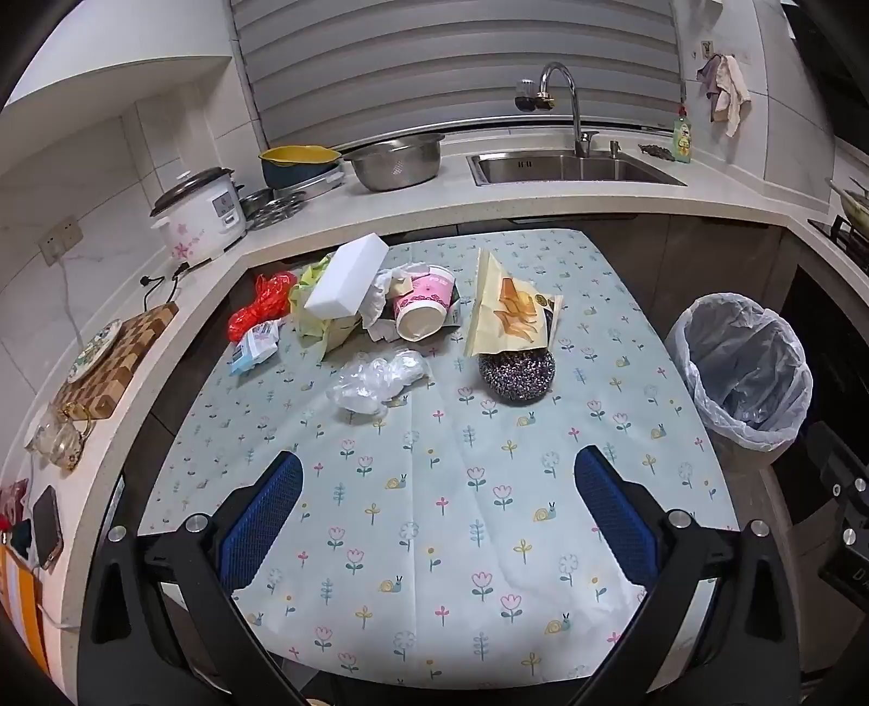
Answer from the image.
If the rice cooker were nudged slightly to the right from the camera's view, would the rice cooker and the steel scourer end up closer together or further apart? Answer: closer together
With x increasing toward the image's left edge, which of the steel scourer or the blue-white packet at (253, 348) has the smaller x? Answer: the steel scourer
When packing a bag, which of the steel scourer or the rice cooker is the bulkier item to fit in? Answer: the rice cooker
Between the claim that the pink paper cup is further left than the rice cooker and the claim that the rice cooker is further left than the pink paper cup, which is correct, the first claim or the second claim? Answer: the second claim
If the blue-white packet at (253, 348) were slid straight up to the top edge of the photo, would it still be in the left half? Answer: yes
